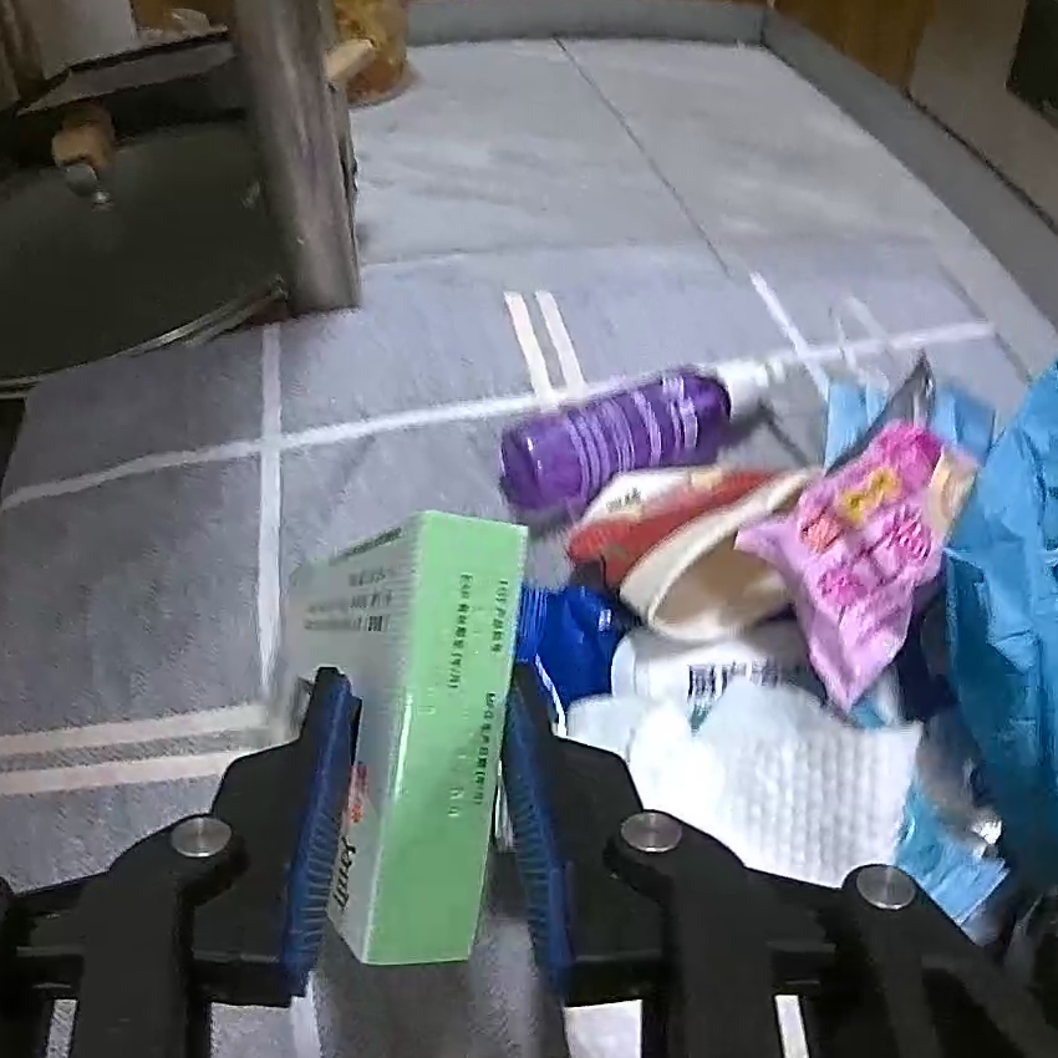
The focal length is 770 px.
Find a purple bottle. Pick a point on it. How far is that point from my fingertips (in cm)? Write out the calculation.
Where the fingertips would meet: pixel (418, 706), depth ≈ 13.1 cm
Purple bottle: pixel (616, 438), depth ≈ 26.7 cm
Forward = object depth − fingertip depth = 26.7 − 13.1 = 13.6 cm
Right of the fingertips ≈ 7.0 cm
Down from the fingertips ≈ -5.9 cm
Total distance = √(forward² + right² + down²) = √(13.6² + 7.0² + (-5.9)²) = 16.4 cm
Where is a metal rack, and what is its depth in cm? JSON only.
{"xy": [280, 3], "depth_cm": 24.6}
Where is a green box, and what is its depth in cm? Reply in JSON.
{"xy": [417, 687], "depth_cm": 11.1}
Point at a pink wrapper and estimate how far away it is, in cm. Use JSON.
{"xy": [865, 550], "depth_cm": 18.5}
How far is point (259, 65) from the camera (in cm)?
26.5
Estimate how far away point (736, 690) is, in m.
0.196
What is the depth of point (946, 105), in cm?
77.7
